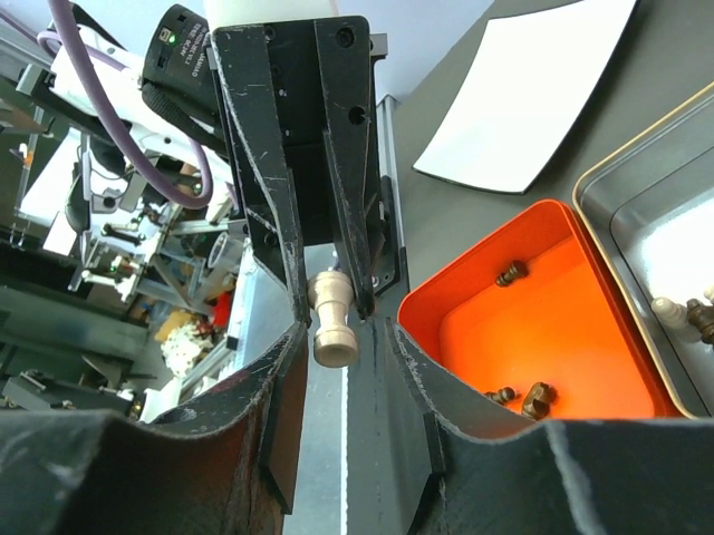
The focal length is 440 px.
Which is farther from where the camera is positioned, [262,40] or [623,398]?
[623,398]

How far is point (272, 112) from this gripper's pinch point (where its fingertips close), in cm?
9.1

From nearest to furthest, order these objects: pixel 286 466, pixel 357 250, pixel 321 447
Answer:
pixel 286 466 < pixel 357 250 < pixel 321 447

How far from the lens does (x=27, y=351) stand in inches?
176.43

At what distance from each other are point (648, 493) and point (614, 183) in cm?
33.6

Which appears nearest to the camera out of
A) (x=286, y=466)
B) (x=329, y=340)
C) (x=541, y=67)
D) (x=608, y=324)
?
(x=286, y=466)

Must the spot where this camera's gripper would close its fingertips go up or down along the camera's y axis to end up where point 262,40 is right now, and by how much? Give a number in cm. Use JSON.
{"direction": "up", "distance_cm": 11.1}

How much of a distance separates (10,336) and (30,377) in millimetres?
4359

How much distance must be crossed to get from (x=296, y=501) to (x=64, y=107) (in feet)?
1.637

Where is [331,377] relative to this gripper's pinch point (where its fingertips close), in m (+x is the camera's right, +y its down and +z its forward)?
(-0.029, 0.120, 0.430)

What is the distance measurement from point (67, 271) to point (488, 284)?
15.783 ft

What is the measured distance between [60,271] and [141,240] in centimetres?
191.5

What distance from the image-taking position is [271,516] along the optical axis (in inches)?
3.08

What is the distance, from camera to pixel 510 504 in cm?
4.1

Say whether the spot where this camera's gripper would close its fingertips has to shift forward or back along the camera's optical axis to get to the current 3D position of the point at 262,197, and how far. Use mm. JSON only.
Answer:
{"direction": "forward", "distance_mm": 50}

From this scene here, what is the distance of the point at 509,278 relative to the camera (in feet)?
1.272

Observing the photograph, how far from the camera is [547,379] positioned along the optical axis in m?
0.332

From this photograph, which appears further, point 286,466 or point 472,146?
point 472,146

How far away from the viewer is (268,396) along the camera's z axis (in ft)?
0.277

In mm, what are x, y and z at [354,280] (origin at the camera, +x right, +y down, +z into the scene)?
(-1, 3, 152)

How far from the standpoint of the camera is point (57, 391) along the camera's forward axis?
101.2 cm

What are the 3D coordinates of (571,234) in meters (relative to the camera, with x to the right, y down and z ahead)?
(0.178, -0.030, 0.360)

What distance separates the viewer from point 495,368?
374 mm

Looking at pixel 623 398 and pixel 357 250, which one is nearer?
pixel 357 250

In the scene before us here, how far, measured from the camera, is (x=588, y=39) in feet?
1.341

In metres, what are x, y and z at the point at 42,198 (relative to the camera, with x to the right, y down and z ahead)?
(-2.435, -0.561, 3.352)

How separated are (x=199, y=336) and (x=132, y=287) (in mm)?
824
